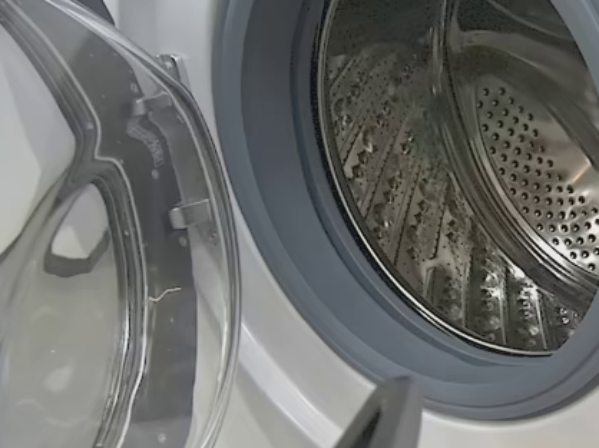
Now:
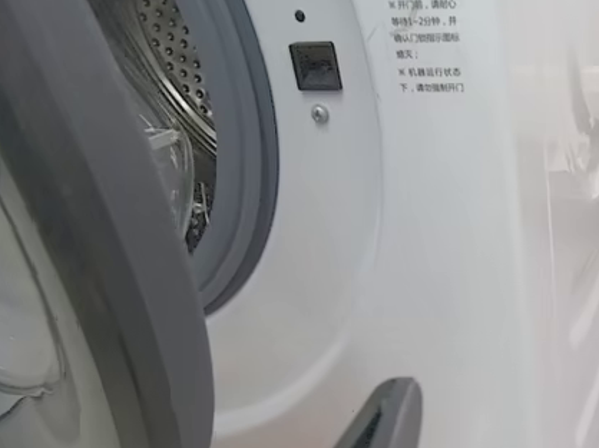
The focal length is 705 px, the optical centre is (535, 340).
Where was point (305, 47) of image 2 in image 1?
out of view
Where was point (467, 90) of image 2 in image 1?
out of view
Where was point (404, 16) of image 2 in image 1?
out of view
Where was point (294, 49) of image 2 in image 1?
out of view
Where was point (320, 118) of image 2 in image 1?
out of view
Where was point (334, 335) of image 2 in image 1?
out of view
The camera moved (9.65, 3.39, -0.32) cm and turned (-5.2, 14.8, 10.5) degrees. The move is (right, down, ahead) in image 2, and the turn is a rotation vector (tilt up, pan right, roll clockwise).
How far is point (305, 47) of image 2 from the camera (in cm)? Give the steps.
Match in image 1: out of view, so can't triangulate
Depth by eye ≈ 32.3 cm
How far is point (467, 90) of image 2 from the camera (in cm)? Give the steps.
Match in image 1: out of view, so can't triangulate
Depth by eye ≈ 29.8 cm
